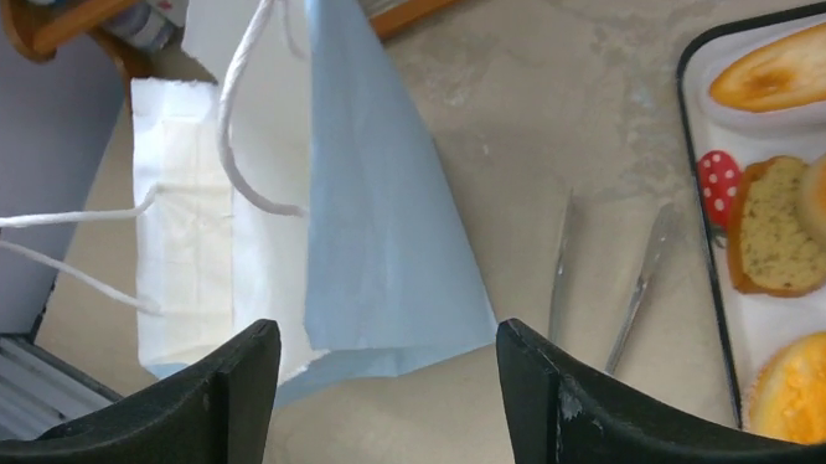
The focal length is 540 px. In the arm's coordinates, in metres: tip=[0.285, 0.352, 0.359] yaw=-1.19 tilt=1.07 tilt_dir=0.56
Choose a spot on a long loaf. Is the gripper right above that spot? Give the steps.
Long loaf: pixel (825, 53)
Spot straight below the gripper: (510, 345)
Gap right in the picture ≈ 0.236 m
Gap up in the picture ≈ 0.206 m
Picture right, in the arm's axes = (cos(yaw), sin(yaw)) = (cos(-1.19), sin(-1.19)) = (0.372, -0.928)
Picture up, in the arm's axes = (-sin(yaw), cos(yaw)) = (0.928, 0.372)
Move = gap right × picture right + gap up × picture up = 0.236 × (0.372, -0.928) + 0.206 × (0.928, 0.372) = (0.279, -0.142) m
New position = tip + move = (0.285, 0.352) + (0.279, -0.142) = (0.564, 0.210) m
Distance to move = √(0.279² + (-0.142)²) = 0.313 m
Lined up (within 0.02 m)? 0.313 ≥ 0.02, so no
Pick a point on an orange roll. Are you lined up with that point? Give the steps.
Orange roll: pixel (811, 382)
Spot straight below the gripper: (510, 345)
Gap right in the picture ≈ 0.206 m
Gap up in the picture ≈ -0.028 m
Picture right, in the arm's axes = (cos(yaw), sin(yaw)) = (cos(-1.19), sin(-1.19)) = (0.372, -0.928)
Picture up, in the arm's axes = (-sin(yaw), cos(yaw)) = (0.928, 0.372)
Move = gap right × picture right + gap up × picture up = 0.206 × (0.372, -0.928) + (-0.028) × (0.928, 0.372) = (0.051, -0.202) m
New position = tip + move = (0.285, 0.352) + (0.051, -0.202) = (0.336, 0.150) m
Distance to move = √(0.051² + (-0.202)²) = 0.208 m
Lined up (within 0.02 m)? 0.208 ≥ 0.02, so no
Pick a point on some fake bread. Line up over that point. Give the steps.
Fake bread: pixel (770, 222)
Spot straight below the gripper: (510, 345)
Gap right in the picture ≈ 0.199 m
Gap up in the picture ≈ 0.089 m
Picture right, in the arm's axes = (cos(yaw), sin(yaw)) = (cos(-1.19), sin(-1.19)) = (0.372, -0.928)
Picture up, in the arm's axes = (-sin(yaw), cos(yaw)) = (0.928, 0.372)
Move = gap right × picture right + gap up × picture up = 0.199 × (0.372, -0.928) + 0.089 × (0.928, 0.372) = (0.157, -0.152) m
New position = tip + move = (0.285, 0.352) + (0.157, -0.152) = (0.442, 0.200) m
Distance to move = √(0.157² + (-0.152)²) = 0.219 m
Lined up to begin with (within 0.02 m)? 0.219 ≥ 0.02, so no
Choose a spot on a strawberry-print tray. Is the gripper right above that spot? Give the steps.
Strawberry-print tray: pixel (780, 320)
Spot straight below the gripper: (510, 345)
Gap right in the picture ≈ 0.208 m
Gap up in the picture ≈ 0.017 m
Picture right, in the arm's axes = (cos(yaw), sin(yaw)) = (cos(-1.19), sin(-1.19)) = (0.372, -0.928)
Picture up, in the arm's axes = (-sin(yaw), cos(yaw)) = (0.928, 0.372)
Move = gap right × picture right + gap up × picture up = 0.208 × (0.372, -0.928) + 0.017 × (0.928, 0.372) = (0.093, -0.187) m
New position = tip + move = (0.285, 0.352) + (0.093, -0.187) = (0.378, 0.165) m
Distance to move = √(0.093² + (-0.187)²) = 0.209 m
Lined up (within 0.02 m)? 0.209 ≥ 0.02, so no
